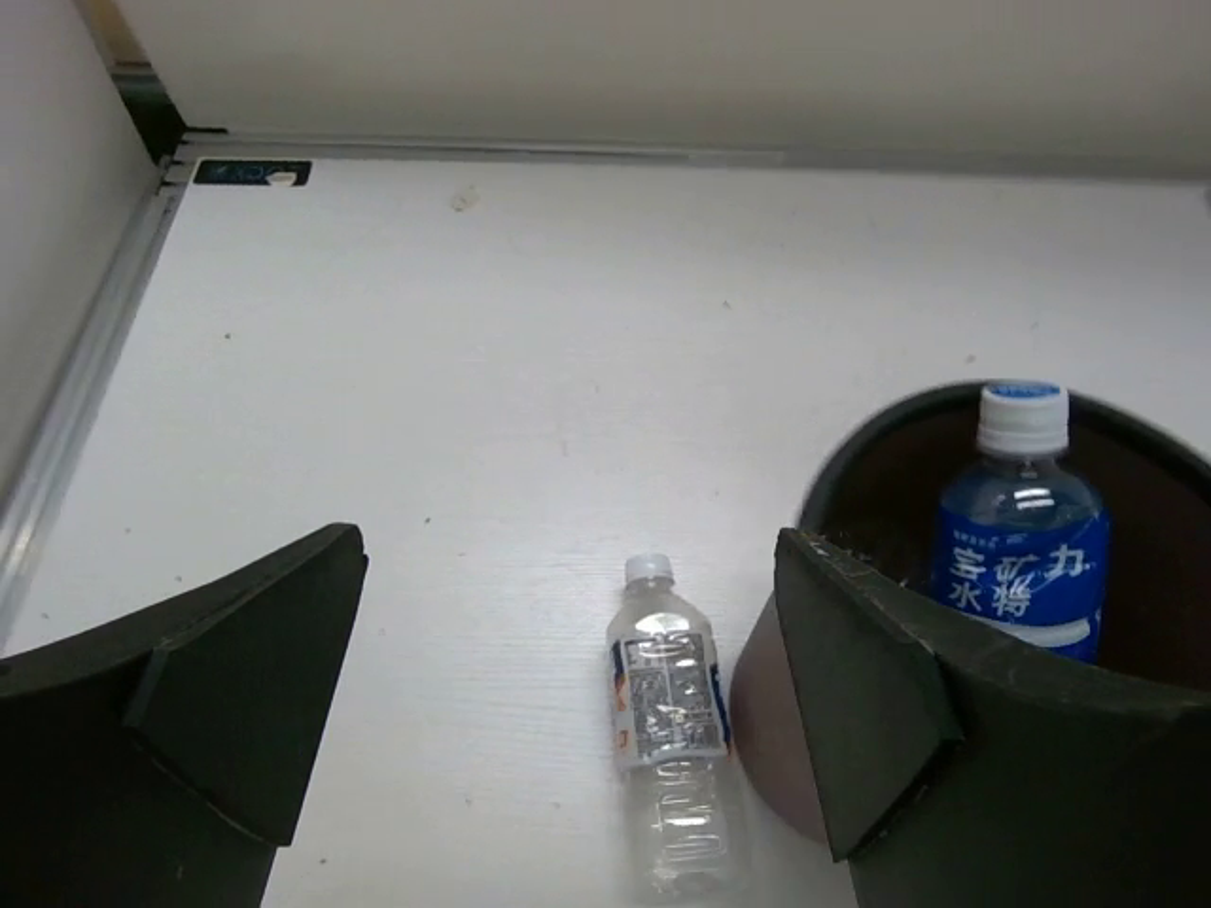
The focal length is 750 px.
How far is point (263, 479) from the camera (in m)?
0.559
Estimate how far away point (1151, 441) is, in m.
0.294
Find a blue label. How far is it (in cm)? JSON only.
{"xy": [994, 572], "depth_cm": 28.7}
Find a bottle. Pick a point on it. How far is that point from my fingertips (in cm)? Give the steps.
Where the fingertips would meet: at (564, 544), depth ≈ 14.9 cm
Bottle: at (684, 808), depth ≈ 43.6 cm
Ahead = object depth - fingertip depth = 43.6 - 14.9 = 28.7 cm
Right of the fingertips ≈ 6.0 cm
Down from the fingertips ≈ 18.8 cm
Straight-line distance = √(ahead² + right² + down²) = √(28.7² + 6.0² + 18.8²) = 34.8 cm
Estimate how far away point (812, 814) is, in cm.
41.1
